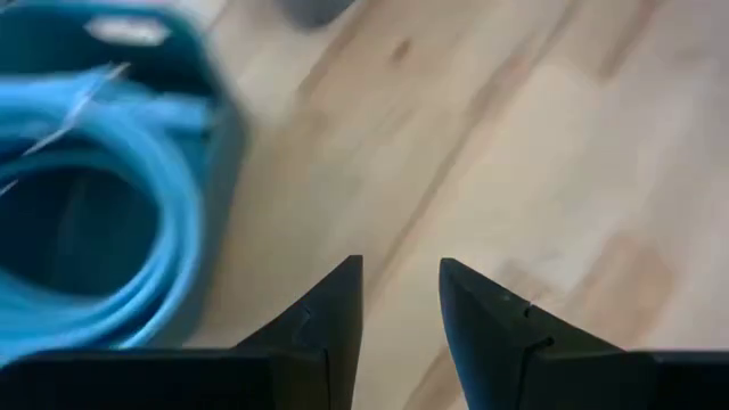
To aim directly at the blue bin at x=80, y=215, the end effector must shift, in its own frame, down.
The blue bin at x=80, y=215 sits 0.219 m from the gripper's fingertips.
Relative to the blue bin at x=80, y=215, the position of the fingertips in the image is lower.
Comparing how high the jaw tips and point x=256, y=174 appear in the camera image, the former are lower.
